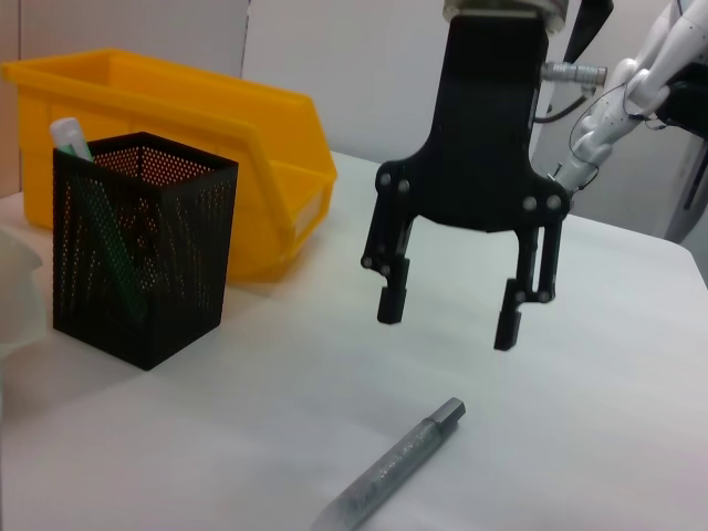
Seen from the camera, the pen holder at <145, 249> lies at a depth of 356 mm.
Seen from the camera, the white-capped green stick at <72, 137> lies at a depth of 359 mm.
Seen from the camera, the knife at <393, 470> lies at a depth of 333 mm.
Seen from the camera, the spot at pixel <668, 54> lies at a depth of 1807 mm.
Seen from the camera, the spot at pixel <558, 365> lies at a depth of 478 mm.
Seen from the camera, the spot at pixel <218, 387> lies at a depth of 383 mm.
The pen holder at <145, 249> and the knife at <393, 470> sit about 171 mm from each other.
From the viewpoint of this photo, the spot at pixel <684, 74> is 1849 mm away.
